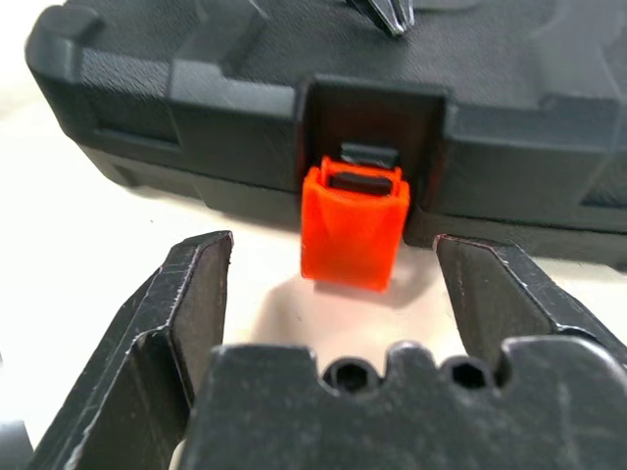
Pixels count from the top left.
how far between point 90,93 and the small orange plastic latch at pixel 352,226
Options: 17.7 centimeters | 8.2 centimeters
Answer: 8.2 centimeters
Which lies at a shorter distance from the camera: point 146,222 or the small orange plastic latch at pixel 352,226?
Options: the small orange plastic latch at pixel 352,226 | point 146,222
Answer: the small orange plastic latch at pixel 352,226
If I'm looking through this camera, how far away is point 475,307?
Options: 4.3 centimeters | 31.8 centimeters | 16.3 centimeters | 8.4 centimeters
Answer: 8.4 centimeters
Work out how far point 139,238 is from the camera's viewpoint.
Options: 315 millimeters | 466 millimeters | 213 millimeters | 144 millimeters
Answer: 144 millimeters
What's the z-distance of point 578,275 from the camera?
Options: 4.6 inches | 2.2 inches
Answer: 4.6 inches
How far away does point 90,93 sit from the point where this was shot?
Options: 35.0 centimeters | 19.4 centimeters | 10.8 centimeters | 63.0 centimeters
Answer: 10.8 centimeters
